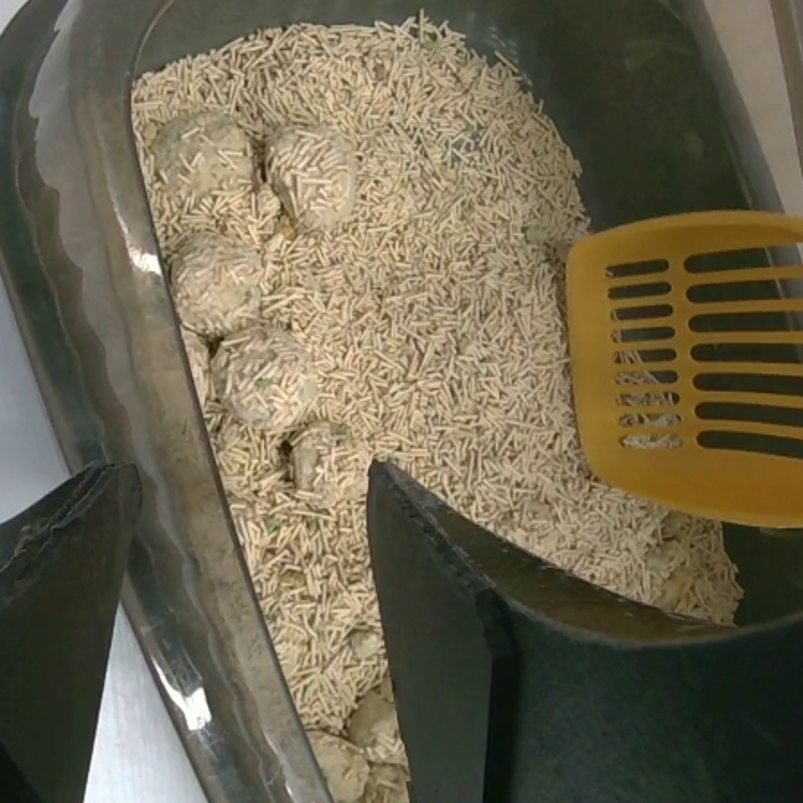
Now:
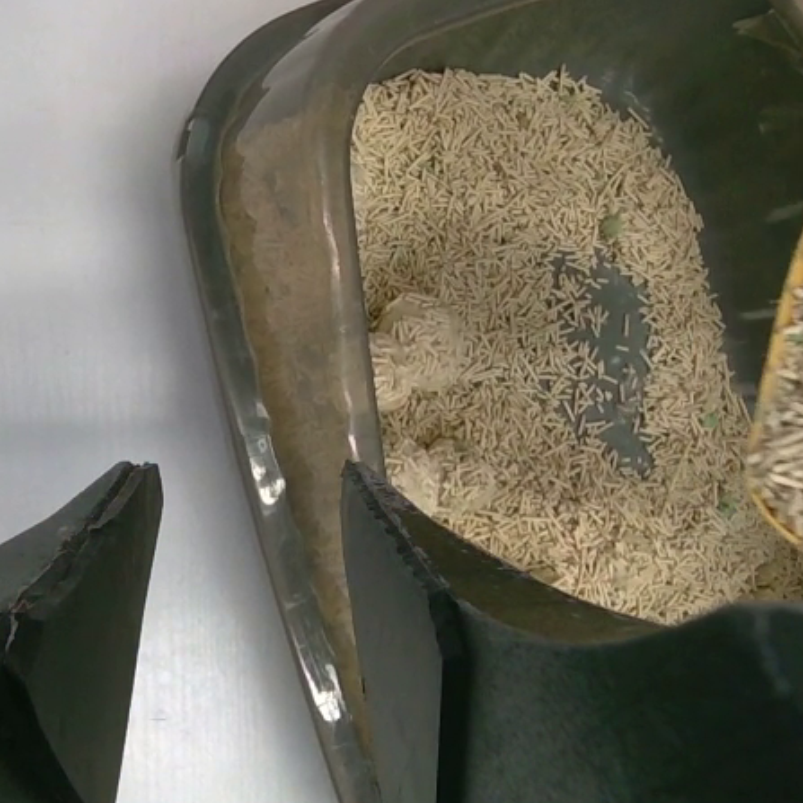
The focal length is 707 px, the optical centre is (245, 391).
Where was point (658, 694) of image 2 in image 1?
on the gripper
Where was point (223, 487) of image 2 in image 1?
hidden
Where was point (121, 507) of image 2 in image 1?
on the gripper
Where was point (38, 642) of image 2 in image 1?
on the gripper
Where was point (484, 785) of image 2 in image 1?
on the gripper
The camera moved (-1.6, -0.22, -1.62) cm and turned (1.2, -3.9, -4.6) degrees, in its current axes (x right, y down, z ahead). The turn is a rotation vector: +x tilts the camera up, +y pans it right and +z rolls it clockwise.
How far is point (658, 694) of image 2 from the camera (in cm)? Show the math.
In image 1: it moves with the camera, so can't triangulate
Estimated depth ~ 3.8 cm
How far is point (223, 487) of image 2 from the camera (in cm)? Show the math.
In image 1: hidden, so can't triangulate
Estimated depth ~ 26.9 cm
